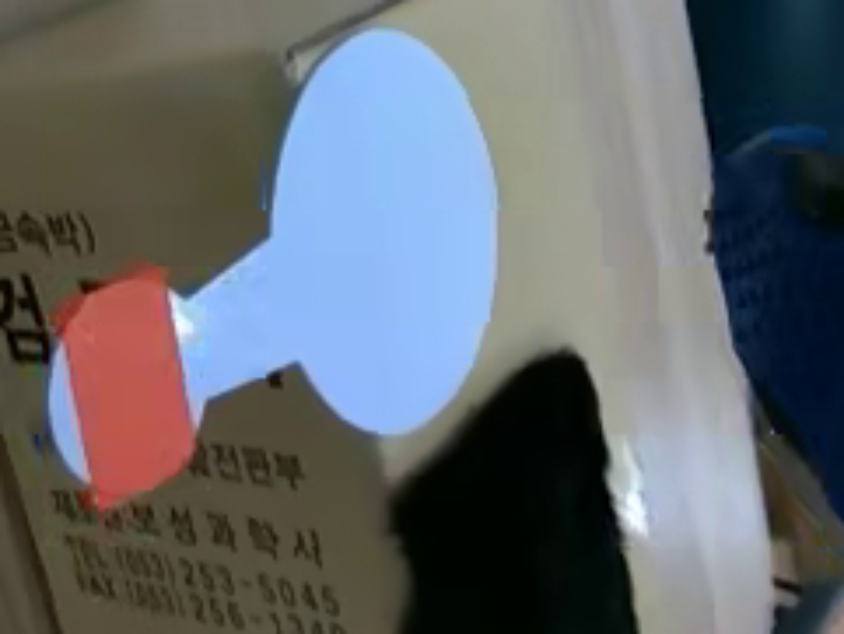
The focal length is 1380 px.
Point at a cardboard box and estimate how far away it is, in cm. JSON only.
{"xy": [106, 145], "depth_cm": 24.6}
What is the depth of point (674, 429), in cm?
58.5
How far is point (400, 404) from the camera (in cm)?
23.6
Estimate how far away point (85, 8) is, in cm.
32.6
